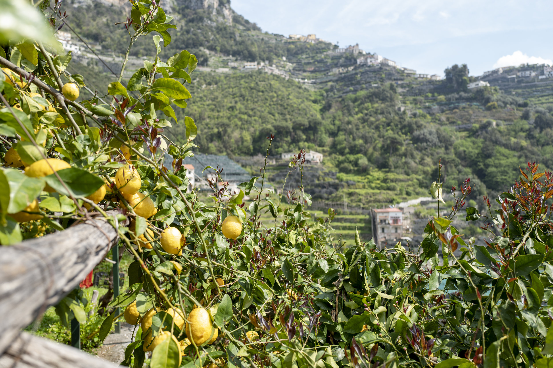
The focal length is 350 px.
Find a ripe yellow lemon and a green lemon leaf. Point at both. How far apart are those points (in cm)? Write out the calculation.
Ripe yellow lemon: pixel (46, 169), depth ≈ 65.3 cm
Green lemon leaf: pixel (74, 182), depth ≈ 65.0 cm
Offset in the image plane ≈ 6.1 cm
Depth offset = 65.3 − 65.0 = 0.3 cm
Straight-line distance = √(offset in the image plane² + depth offset²) = √(6.1² + 0.3²) = 6.1 cm
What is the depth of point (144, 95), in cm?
72.8
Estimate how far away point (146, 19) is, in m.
0.750
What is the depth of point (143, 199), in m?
0.710
